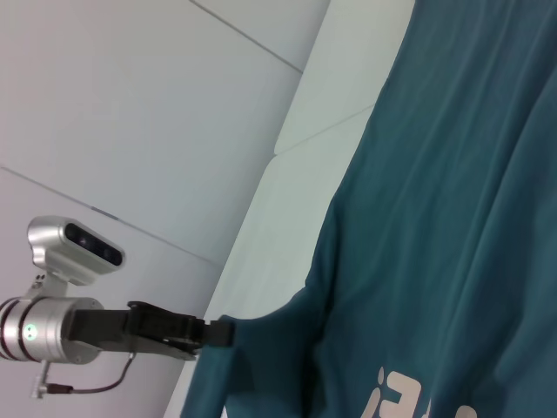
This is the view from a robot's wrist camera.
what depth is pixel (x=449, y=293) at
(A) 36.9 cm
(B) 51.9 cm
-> A
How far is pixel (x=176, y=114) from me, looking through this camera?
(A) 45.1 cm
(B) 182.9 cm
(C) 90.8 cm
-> C
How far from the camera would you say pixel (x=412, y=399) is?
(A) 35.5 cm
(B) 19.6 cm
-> A
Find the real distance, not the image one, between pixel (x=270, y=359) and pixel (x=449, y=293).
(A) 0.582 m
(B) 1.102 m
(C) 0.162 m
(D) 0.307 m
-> C
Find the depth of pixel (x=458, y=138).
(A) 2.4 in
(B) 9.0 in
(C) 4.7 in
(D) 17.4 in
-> D
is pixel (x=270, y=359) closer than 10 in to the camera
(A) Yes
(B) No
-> B
